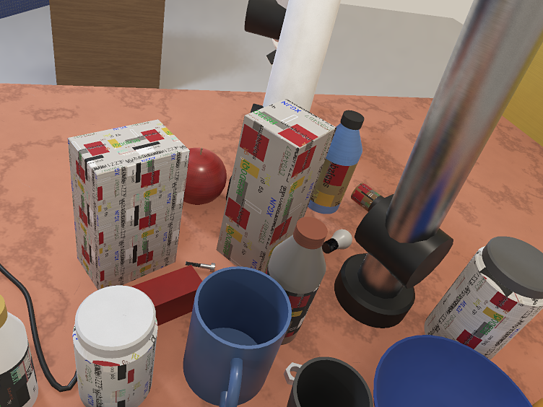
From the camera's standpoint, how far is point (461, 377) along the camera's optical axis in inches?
19.15

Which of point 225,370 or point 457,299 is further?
point 457,299

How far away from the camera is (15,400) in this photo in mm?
359

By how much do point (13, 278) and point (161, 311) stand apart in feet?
0.54

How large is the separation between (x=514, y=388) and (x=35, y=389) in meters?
0.46

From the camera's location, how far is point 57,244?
20.63 inches

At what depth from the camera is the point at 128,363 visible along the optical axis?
1.119ft

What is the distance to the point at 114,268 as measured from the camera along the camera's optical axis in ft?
1.55

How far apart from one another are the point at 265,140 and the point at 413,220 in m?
0.17

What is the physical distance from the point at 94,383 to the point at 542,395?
491mm

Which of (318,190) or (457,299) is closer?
(457,299)

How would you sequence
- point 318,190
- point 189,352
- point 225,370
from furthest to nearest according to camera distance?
point 318,190 > point 189,352 > point 225,370

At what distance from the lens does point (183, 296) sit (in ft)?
1.52

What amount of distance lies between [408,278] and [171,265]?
0.28m

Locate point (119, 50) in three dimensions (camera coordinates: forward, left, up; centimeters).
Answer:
(241.9, 83.5, 84.4)

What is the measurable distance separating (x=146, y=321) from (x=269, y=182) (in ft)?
0.62

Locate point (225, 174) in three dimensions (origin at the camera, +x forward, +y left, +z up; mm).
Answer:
(612, 63, 41)

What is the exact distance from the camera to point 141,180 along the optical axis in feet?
1.38

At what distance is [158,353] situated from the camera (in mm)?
450

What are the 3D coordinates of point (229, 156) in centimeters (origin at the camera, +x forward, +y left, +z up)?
(73.9, 6.9, 7.9)

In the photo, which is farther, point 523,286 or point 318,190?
point 318,190

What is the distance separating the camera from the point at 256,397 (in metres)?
0.44

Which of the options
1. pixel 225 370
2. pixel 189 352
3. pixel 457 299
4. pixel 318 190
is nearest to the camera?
pixel 225 370
